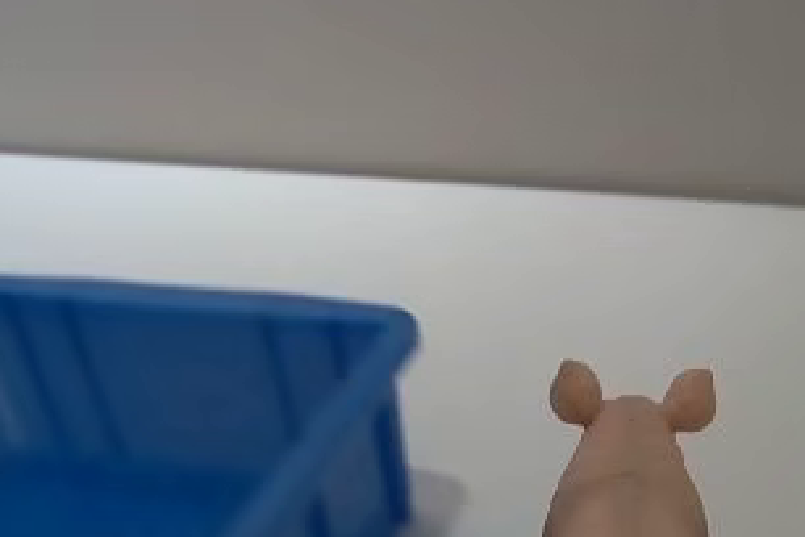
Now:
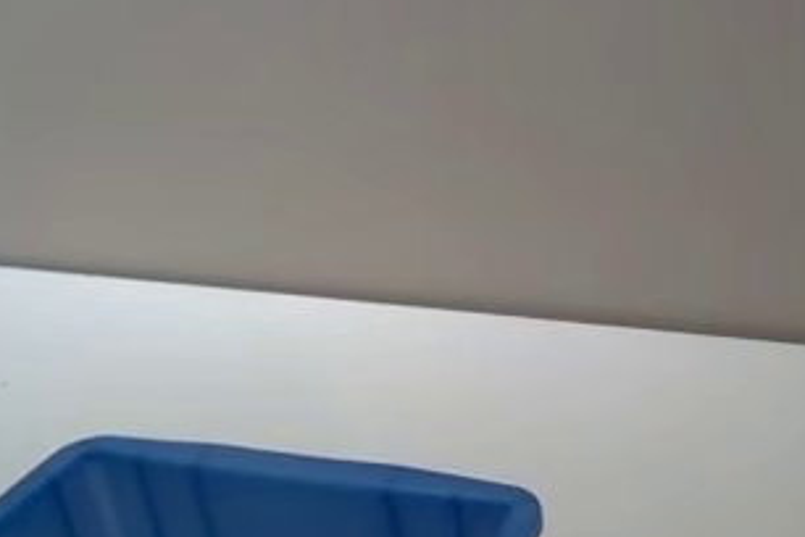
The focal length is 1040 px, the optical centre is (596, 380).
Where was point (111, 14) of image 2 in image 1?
out of view
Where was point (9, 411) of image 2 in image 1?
out of view
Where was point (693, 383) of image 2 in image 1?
[606, 239]
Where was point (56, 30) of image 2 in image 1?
out of view
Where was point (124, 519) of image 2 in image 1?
[2, 362]
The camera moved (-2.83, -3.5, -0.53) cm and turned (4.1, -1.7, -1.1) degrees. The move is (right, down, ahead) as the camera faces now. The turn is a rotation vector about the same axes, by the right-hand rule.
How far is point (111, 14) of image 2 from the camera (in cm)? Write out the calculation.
Match in image 1: out of view, so can't triangulate
Estimated depth ≈ 58.8 cm
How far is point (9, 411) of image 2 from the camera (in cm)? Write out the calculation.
Match in image 1: out of view, so can't triangulate
Estimated depth ≈ 53.3 cm
